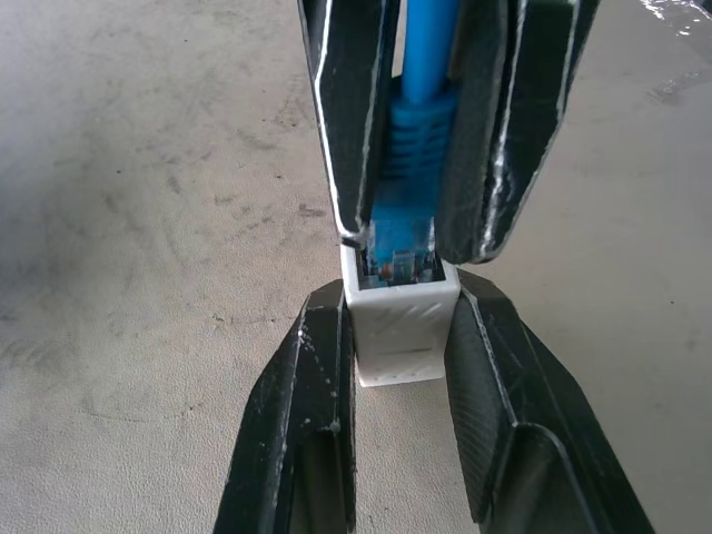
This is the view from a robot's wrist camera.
depth from camera for the spot at (83, 288)
Use centimetres. Round it. Format: JSON
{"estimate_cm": 13}

What's the depth to the white coupler? Use centimetres. Round it. Format: JSON
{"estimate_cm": 9}

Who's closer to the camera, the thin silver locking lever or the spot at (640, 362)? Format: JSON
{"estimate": null}

